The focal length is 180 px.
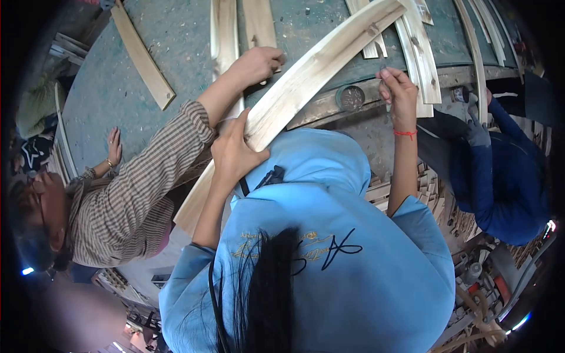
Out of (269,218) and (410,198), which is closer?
(269,218)

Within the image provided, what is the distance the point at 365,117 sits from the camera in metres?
1.200

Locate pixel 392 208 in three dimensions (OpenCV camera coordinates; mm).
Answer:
(233, 70, 348)

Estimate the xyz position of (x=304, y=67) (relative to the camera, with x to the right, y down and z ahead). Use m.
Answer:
(0.034, -0.210, 0.300)

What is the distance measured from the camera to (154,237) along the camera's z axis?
537mm

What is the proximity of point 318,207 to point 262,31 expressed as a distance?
1.415 ft

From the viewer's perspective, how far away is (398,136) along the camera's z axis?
0.292m

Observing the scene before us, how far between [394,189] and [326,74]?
10.86 inches

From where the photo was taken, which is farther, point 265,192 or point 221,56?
point 221,56

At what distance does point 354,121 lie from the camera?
1.228 metres

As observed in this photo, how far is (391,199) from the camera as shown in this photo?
355 millimetres

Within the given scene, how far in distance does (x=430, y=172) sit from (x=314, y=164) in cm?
159.4

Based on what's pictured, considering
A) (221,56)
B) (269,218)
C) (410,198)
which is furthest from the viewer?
(221,56)

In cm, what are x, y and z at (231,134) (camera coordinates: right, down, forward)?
(-9.9, -7.5, 30.7)

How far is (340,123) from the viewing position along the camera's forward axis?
4.010 ft

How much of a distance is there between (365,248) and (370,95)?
0.377 m

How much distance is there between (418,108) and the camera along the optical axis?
36.4 centimetres

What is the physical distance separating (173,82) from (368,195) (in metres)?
1.145

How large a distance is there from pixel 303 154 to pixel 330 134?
0.382ft

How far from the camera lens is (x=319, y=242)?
0.681 ft

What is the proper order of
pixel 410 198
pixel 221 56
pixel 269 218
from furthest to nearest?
pixel 221 56 → pixel 410 198 → pixel 269 218

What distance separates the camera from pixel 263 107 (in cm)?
32.6

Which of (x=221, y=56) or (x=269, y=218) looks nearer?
(x=269, y=218)
